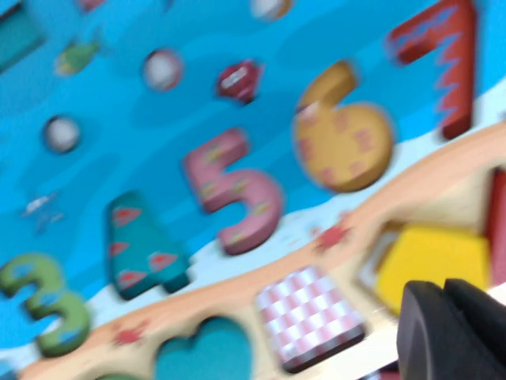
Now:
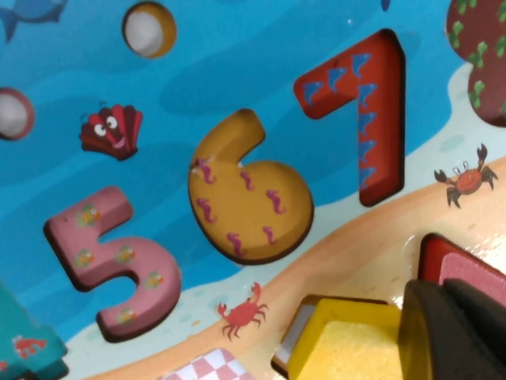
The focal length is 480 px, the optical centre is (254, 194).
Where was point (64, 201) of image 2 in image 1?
[196, 138]
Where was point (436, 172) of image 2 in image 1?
[499, 113]
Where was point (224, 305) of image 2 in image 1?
[316, 228]
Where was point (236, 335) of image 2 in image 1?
[325, 254]
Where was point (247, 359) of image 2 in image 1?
[333, 277]
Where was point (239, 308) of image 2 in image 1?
[329, 230]
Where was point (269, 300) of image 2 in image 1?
[356, 224]
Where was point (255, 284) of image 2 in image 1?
[344, 210]
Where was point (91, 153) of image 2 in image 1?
[222, 100]
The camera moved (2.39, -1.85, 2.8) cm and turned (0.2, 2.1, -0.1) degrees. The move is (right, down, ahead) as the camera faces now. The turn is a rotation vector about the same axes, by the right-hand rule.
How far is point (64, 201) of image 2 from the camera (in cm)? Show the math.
In image 1: (196, 138)
Lens distortion: small
Corrected for the turn = (196, 138) rotated by (-0.2, -2.1, 0.1) degrees = (178, 139)
Parallax in x = 178 - 64 = 114 px
Pixels from centre = 178 - 254 = -76 px
Depth = (focal length × move right - pixels from centre × move ahead) / parallax = (480 × 2.39 - (-76) × 2.8) / 114 = (1147.2 - (-212.8)) / 114 = 1360 / 114 = 11.9 cm
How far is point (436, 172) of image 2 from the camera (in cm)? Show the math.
In image 1: (499, 113)
Lens distortion: small
Corrected for the turn = (499, 113) rotated by (-0.2, -2.1, 0.1) degrees = (477, 117)
Parallax in y = 117 - 172 = -55 px
Pixels from centre = 117 - 194 = -77 px
Depth = (focal length × move down - pixels from centre × move ahead) / parallax = (480 × (-1.85) - (-77) × 2.8) / (-55) = (-888 - (-215.6)) / (-55) = -672.4 / (-55) = 12.2 cm
